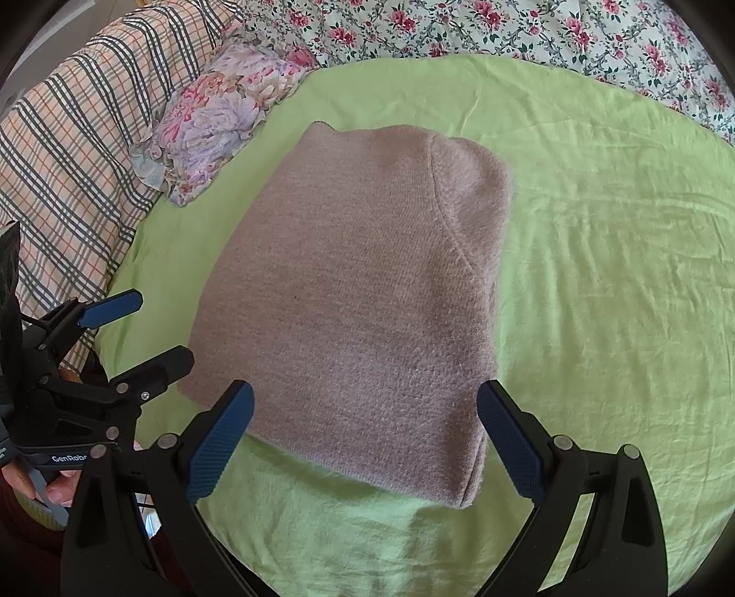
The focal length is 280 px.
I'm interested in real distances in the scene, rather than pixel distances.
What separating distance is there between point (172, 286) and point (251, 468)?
0.893 ft

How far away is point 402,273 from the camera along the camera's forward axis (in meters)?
0.166

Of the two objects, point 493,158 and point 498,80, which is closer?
point 493,158

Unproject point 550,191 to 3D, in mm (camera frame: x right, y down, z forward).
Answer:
(188, -114, 226)

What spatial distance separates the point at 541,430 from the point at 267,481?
0.182 m

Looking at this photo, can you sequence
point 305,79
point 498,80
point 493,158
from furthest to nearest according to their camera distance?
point 305,79
point 498,80
point 493,158

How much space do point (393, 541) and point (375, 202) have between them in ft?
0.771

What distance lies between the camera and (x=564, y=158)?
23.1 centimetres

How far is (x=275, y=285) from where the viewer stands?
0.178 m

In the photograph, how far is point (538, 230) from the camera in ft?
0.700

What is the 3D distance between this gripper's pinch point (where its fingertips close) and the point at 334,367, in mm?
37

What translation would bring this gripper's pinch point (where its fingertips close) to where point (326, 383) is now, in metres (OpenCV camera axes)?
(-0.024, 0.010, 0.030)

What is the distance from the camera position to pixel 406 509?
0.144 metres

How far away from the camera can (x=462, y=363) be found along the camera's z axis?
14.4 centimetres

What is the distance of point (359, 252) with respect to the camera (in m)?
0.175

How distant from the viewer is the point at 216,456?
7.1 cm

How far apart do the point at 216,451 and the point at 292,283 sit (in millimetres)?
120

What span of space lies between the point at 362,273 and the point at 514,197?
18.2 centimetres

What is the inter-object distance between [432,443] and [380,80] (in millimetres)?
515

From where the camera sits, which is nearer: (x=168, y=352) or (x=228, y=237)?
(x=168, y=352)

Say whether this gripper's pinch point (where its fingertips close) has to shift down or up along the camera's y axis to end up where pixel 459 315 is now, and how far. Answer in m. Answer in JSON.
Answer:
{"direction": "up", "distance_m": 0.029}

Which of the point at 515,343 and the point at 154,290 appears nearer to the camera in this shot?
the point at 515,343

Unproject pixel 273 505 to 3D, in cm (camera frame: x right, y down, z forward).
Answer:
(-6.6, 14.6, 15.7)

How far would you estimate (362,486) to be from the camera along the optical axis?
154 millimetres

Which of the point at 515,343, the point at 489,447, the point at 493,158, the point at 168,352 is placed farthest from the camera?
the point at 493,158

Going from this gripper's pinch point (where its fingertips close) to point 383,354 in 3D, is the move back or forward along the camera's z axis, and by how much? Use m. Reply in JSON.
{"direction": "forward", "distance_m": 0.029}

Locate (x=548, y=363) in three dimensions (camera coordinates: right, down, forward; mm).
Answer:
(126, 41, 162)
